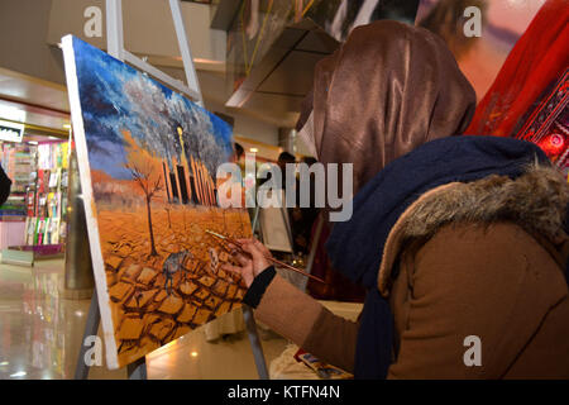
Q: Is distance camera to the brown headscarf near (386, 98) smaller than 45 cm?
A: no
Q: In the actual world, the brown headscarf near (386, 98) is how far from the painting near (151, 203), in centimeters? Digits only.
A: 46.0
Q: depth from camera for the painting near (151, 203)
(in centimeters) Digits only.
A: 85.6
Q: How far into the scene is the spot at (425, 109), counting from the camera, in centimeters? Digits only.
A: 70.5
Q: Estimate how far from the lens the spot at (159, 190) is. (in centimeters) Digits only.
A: 88.5
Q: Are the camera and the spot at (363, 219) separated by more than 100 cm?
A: no
